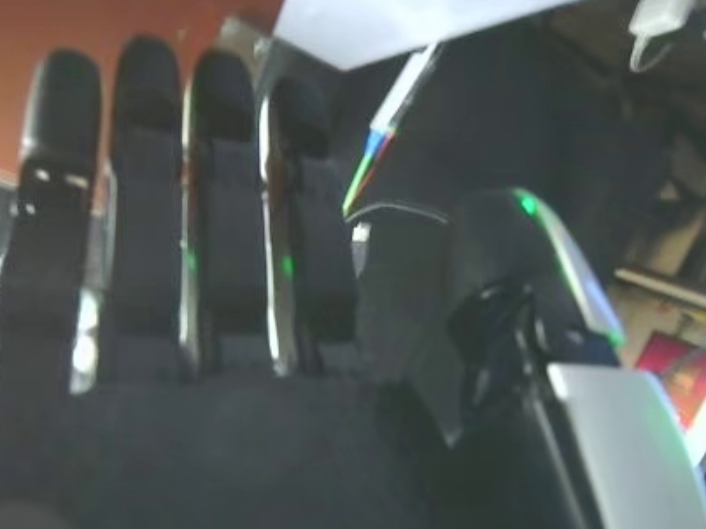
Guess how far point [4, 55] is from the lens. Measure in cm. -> about 29.1 cm
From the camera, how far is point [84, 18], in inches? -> about 11.8 in
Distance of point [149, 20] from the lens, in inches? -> about 12.3 in
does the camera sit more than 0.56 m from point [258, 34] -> no
